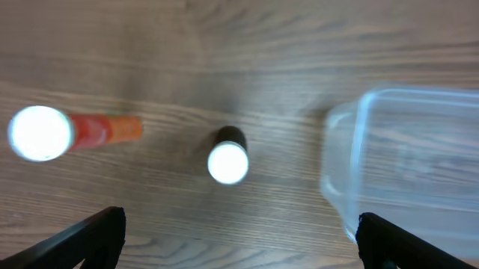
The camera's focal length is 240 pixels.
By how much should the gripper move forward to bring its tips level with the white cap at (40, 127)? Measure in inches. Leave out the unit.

2.6

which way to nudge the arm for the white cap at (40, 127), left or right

left

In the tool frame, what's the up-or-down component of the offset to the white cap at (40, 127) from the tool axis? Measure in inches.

up 0.4

